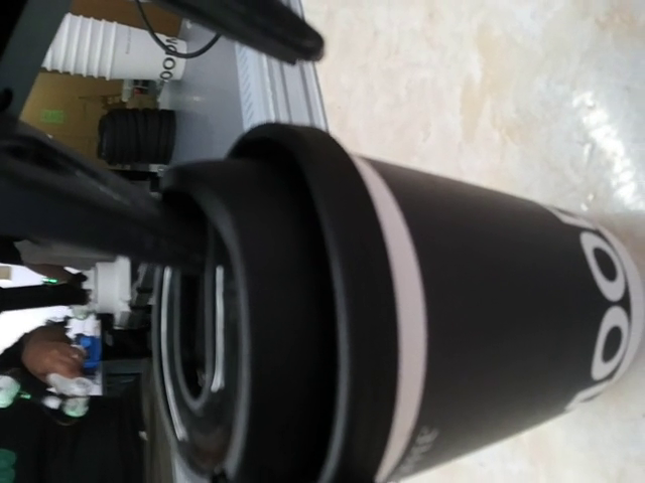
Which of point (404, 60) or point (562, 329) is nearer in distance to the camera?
point (562, 329)

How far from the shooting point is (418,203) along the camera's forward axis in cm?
9.0

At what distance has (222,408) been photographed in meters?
0.090

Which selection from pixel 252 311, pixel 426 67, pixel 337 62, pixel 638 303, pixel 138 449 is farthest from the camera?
pixel 138 449

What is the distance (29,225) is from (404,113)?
0.198 metres

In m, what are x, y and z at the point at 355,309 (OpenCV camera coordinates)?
(0.005, 0.010, 0.072)

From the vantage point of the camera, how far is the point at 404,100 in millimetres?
248

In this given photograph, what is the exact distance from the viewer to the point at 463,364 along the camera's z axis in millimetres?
83

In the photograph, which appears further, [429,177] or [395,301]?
[429,177]

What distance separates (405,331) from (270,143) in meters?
0.046

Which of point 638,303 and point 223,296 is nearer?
point 223,296

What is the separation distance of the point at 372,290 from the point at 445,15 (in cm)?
18.9

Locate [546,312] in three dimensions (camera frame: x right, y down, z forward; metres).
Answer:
(0.046, 0.014, 0.098)

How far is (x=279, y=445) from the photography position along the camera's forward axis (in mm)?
77

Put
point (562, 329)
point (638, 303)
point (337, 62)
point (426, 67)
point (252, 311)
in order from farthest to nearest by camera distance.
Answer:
point (337, 62) > point (426, 67) > point (638, 303) > point (562, 329) > point (252, 311)

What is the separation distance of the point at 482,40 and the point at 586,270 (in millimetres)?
124

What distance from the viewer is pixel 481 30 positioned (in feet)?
0.653

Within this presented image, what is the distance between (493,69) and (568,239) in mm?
103

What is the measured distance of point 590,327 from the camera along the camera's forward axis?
4.26 inches

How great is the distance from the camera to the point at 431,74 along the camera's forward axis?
22.8cm

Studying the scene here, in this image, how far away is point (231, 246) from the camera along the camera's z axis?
3.13 inches

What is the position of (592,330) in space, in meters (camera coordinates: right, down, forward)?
(0.063, 0.020, 0.109)
